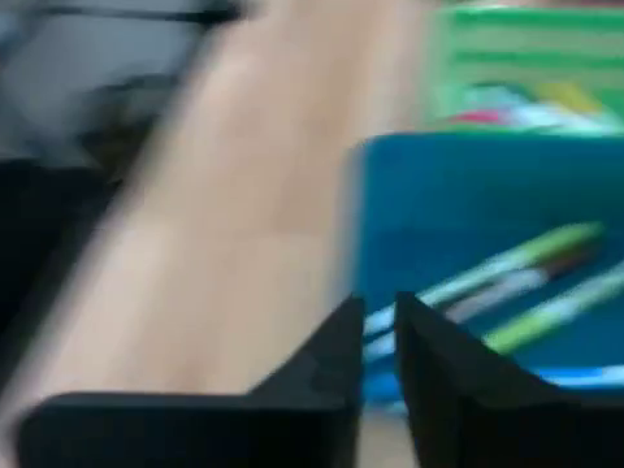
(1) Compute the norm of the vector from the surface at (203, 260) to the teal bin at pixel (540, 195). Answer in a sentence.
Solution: I'd say 19.2 cm.
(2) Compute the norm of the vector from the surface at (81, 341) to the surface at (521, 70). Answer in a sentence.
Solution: I'd say 31.7 cm.
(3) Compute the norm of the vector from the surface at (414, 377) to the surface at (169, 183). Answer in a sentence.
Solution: I'd say 24.1 cm.
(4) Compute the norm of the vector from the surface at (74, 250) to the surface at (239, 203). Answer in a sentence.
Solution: I'd say 10.5 cm.
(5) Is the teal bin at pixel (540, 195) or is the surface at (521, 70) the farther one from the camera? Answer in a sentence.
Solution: The surface at (521, 70), it's more distant.
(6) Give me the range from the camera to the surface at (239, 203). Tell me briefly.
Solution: About 27.2 cm from the camera.
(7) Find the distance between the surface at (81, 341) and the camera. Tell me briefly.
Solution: Looks like 23.2 cm.
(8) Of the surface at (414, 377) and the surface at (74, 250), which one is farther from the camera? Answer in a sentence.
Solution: I'd go with the surface at (74, 250).
